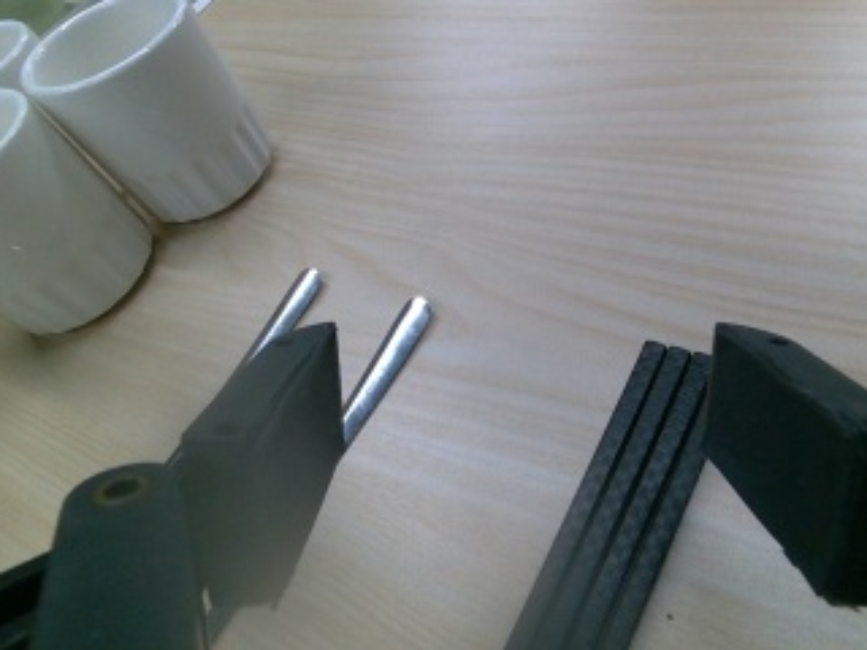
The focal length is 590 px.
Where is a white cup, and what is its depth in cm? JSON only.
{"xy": [128, 77], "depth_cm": 19.0}
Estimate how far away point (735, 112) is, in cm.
20.7
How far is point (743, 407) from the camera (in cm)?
8.9
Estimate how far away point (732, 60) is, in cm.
22.3
